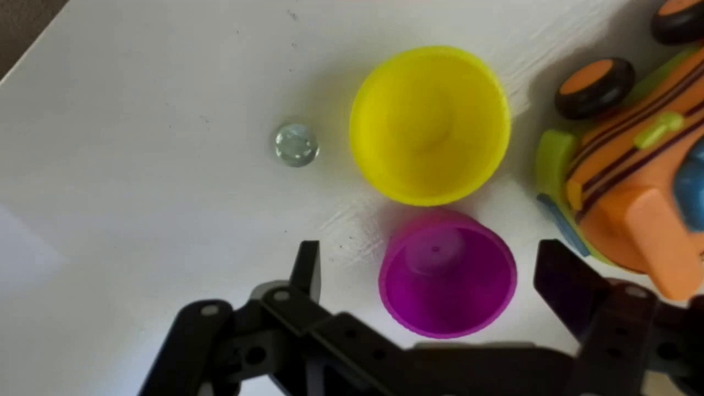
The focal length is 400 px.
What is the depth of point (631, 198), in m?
0.14
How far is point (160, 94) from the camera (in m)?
0.18
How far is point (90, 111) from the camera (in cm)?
18.4
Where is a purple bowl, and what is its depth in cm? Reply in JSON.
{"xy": [448, 279], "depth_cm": 21.6}
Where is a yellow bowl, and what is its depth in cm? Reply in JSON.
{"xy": [431, 114], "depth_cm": 18.0}
